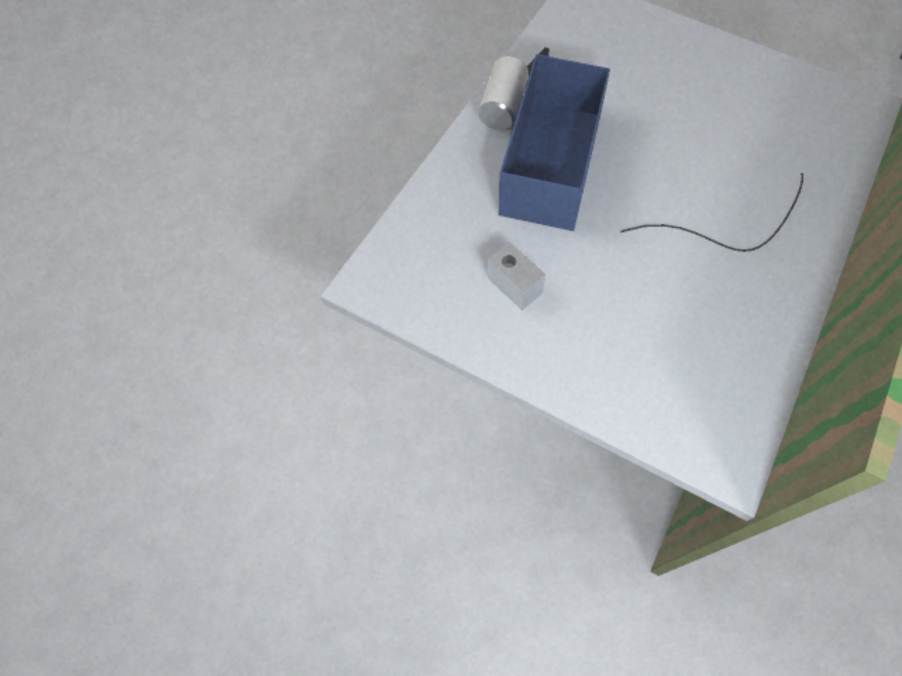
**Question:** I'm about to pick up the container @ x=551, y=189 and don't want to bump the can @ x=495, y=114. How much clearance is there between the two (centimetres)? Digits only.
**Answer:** 1.5

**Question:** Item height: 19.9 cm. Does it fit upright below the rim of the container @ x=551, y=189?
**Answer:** No.

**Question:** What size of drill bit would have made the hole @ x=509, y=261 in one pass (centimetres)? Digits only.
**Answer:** 2.3

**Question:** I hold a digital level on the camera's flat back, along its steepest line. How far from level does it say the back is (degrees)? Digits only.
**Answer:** 26

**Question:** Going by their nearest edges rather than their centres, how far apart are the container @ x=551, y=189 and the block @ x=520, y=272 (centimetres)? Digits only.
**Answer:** 8.6

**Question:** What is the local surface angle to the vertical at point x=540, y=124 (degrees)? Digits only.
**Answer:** 90

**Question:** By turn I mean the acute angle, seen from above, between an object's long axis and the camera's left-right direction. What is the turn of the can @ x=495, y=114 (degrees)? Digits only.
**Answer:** 74

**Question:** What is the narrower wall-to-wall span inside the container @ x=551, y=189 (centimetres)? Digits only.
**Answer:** 12.3

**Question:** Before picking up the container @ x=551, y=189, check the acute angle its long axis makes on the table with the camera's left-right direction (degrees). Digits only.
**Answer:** 75

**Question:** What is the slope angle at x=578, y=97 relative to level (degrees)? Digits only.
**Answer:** 90

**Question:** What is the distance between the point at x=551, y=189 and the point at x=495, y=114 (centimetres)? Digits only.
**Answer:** 22.8

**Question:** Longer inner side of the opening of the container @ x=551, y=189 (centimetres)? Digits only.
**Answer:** 25.9

